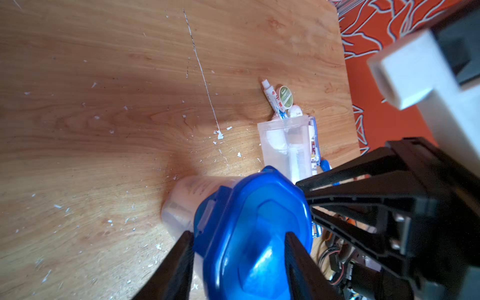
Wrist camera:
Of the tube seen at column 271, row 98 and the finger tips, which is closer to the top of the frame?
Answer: the tube seen at column 271, row 98
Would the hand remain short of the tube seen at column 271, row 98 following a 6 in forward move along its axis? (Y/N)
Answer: Y
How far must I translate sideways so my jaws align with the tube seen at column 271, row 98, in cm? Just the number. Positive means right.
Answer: 5
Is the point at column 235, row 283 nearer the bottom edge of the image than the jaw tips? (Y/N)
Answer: Y
